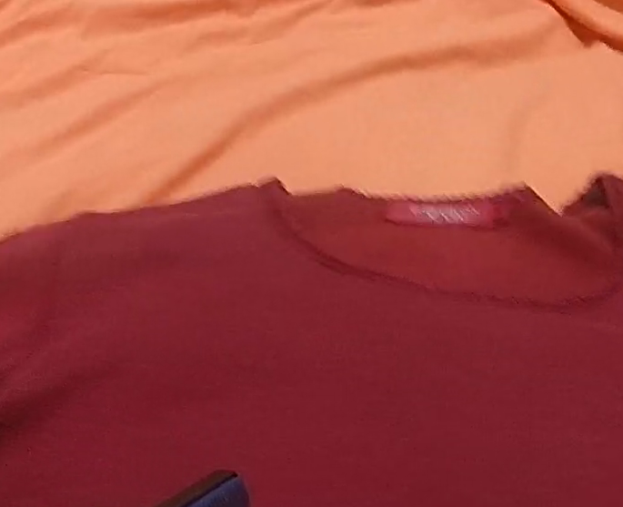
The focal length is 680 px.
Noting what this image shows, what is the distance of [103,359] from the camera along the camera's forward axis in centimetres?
24.4

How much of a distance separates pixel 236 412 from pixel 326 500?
0.046 meters

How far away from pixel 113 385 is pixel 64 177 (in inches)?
8.28

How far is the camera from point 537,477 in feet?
0.560

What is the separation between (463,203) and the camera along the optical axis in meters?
0.318

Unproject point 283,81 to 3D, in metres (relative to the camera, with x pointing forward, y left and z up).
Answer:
(0.482, 0.024, 0.123)

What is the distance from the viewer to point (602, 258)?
0.925 feet

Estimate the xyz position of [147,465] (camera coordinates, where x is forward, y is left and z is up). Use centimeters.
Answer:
(20.3, 5.4, -6.4)

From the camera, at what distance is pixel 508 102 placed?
43.3cm

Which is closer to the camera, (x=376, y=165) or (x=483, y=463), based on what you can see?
(x=483, y=463)

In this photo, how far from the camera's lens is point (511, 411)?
7.51 inches

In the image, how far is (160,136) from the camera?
1.434 feet

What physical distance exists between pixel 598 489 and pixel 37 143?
42.2cm

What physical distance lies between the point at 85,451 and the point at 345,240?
141mm

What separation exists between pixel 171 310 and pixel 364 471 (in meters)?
0.110

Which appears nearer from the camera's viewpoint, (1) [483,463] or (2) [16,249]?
(1) [483,463]

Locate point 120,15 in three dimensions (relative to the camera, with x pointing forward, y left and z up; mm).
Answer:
(706, 221, 261)

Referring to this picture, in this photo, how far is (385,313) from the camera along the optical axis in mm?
238

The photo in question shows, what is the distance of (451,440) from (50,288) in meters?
0.189

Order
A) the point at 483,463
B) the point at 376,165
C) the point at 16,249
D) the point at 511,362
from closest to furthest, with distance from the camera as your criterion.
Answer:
the point at 483,463 < the point at 511,362 < the point at 16,249 < the point at 376,165

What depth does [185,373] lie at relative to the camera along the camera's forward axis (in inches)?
9.01

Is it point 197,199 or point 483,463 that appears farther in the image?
point 197,199

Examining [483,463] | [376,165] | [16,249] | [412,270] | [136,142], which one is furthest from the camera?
[136,142]
